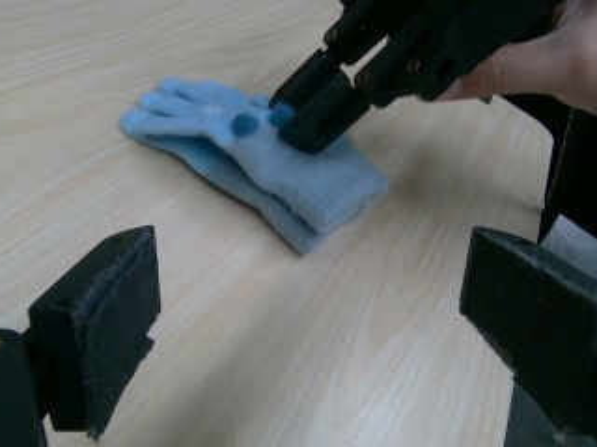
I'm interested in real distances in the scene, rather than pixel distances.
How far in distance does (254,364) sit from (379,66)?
129 millimetres

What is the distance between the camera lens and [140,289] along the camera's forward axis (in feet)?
0.28

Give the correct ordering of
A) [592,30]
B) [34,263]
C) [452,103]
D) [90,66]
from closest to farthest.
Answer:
[34,263]
[592,30]
[90,66]
[452,103]

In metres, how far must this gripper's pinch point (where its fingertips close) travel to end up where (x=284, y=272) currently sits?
0.08

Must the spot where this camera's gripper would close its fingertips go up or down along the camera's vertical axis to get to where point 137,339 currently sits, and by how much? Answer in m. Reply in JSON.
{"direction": "down", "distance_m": 0.017}

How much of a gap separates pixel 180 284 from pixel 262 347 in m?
0.04

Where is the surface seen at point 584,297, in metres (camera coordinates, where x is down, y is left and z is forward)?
(0.012, -0.046, 0.068)

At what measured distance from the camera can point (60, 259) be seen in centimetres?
15.4

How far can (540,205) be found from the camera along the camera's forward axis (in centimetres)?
31.6

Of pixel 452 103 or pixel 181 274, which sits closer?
pixel 181 274

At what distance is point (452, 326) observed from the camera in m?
0.21

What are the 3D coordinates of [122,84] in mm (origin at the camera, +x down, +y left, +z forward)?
(-80, 102, 228)

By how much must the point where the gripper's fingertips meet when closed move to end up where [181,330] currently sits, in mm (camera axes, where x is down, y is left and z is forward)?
(34, 49, 41)

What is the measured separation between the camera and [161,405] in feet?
0.45

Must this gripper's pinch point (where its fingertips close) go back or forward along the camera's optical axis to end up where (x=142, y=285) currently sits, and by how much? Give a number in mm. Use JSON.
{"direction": "back", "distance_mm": 29}

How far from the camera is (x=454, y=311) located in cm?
21.4

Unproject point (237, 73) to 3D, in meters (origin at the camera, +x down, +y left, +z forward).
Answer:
(-0.104, 0.042, 0.279)

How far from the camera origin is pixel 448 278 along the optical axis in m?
0.23

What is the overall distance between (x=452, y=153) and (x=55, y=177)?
0.27 m

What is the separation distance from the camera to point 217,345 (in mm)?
157

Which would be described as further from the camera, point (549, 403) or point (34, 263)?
point (34, 263)

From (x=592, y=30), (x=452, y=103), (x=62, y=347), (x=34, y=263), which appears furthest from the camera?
(x=452, y=103)

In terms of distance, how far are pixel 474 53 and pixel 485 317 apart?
4.24 inches

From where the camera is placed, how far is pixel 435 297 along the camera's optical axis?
8.51 inches

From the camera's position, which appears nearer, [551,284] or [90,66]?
[551,284]

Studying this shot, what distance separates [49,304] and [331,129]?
14.9cm

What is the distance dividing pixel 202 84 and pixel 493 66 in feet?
0.51
